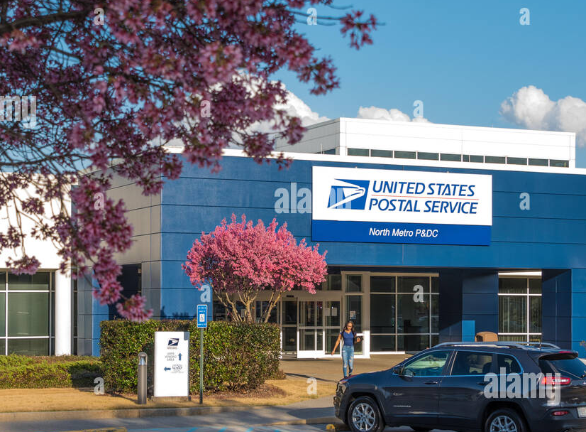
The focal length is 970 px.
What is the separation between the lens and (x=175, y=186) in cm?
3026

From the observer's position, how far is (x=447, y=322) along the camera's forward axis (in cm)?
3837

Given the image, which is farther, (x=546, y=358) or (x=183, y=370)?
(x=183, y=370)

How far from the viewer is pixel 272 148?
747cm

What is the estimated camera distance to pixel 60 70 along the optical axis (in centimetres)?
744

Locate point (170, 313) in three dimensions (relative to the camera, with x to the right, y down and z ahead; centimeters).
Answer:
(-376, 300, 2991)

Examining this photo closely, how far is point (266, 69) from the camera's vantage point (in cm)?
705

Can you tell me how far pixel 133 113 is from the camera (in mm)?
7414

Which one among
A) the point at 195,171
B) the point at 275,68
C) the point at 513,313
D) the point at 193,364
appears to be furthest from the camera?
the point at 513,313

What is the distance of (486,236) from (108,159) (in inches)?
1105

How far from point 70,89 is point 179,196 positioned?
75.5 feet

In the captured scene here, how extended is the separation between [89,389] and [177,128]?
728 inches

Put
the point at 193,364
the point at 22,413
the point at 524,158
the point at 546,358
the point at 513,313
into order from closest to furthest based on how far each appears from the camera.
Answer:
the point at 546,358
the point at 22,413
the point at 193,364
the point at 513,313
the point at 524,158

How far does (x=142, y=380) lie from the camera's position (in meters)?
20.6

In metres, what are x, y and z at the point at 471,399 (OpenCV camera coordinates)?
(2.69, 2.76, 14.55)

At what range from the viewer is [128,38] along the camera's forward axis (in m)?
6.12

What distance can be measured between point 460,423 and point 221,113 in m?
9.25

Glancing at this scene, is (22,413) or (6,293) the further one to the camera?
(6,293)

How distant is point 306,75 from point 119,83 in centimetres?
133

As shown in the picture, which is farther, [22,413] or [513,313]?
[513,313]

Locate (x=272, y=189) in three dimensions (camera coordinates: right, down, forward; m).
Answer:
(-0.68, -0.86, 31.67)

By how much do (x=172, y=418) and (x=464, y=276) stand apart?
2056cm

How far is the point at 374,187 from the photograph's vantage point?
3254 cm
